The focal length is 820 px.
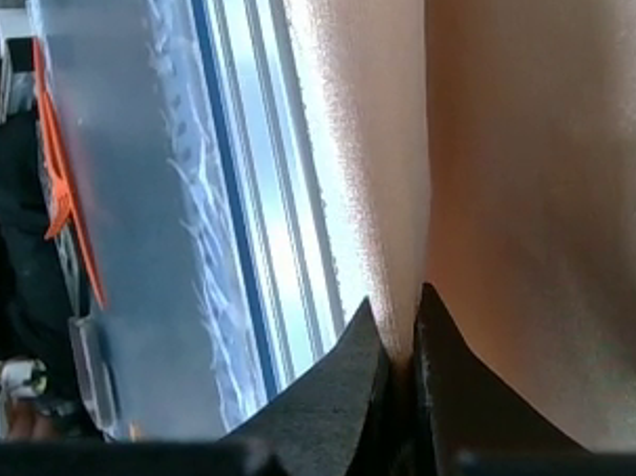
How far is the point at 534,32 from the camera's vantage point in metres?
0.133

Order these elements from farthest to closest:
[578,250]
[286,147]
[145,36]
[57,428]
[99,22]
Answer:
[57,428] > [99,22] > [145,36] > [286,147] > [578,250]

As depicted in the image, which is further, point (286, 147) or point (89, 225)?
point (89, 225)

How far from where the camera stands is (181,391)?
0.430 metres

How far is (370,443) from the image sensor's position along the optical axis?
3.11 inches

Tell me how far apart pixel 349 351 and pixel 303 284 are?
150 millimetres

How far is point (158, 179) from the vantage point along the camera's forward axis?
39.7cm

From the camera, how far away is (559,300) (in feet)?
0.454

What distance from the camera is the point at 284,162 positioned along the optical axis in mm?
253

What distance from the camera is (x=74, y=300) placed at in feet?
2.351

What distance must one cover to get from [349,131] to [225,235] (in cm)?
19.5

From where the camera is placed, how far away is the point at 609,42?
11.8cm

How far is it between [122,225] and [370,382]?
42.8 cm

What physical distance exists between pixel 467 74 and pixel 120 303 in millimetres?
439

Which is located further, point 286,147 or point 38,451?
point 286,147

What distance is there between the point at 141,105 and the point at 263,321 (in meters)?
0.155

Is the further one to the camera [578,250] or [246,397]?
[246,397]

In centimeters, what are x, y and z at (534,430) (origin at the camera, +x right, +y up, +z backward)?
(2.2, -2.0, -8.2)

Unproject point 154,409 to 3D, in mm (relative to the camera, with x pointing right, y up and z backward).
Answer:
(-97, -103, -514)

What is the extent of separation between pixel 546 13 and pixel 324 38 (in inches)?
1.59

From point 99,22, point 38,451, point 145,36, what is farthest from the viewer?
point 99,22

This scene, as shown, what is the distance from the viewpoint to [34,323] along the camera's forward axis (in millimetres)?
965

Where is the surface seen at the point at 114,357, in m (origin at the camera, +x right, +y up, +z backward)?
(-0.146, -0.086, -0.623)
